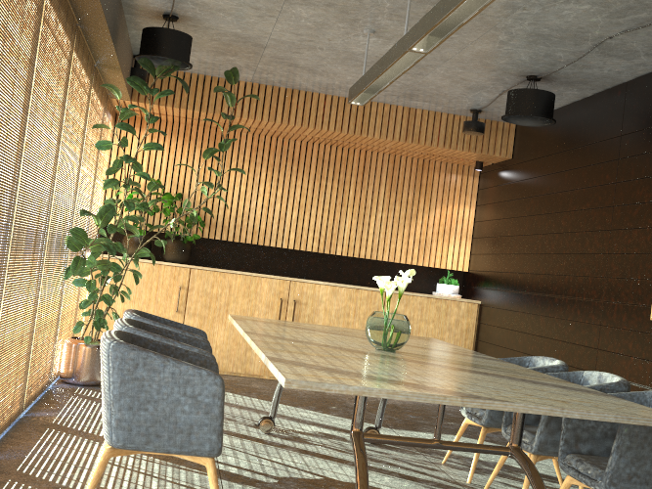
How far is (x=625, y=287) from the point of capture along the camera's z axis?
764cm

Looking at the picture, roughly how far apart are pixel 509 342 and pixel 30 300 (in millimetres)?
5722

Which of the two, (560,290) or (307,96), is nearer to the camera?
(560,290)

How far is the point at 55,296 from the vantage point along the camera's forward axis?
24.9ft

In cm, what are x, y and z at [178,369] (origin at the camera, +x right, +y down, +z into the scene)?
(-71, 60, 416)

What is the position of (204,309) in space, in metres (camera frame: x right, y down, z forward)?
(-1.48, 0.79, 10.55)

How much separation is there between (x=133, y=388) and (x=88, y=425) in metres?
2.68

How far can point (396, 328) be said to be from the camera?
18.0 ft

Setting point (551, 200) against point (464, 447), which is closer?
point (464, 447)

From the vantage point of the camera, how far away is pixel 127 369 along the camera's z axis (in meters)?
4.15

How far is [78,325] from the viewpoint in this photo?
8401 millimetres

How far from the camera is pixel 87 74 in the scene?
7.75m

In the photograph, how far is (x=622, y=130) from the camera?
8043 mm

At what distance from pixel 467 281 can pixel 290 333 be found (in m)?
6.13

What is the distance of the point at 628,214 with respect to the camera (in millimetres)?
7746

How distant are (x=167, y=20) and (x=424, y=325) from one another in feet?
17.0

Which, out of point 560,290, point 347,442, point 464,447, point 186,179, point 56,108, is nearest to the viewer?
point 464,447

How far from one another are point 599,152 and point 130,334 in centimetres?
545

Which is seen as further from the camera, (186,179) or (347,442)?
(186,179)

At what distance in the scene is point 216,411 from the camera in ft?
13.8

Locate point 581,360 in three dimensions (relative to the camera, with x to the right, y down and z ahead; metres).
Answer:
(2.42, 1.10, 8.27)

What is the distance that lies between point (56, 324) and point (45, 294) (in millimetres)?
990

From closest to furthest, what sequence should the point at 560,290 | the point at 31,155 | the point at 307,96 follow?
the point at 31,155, the point at 560,290, the point at 307,96
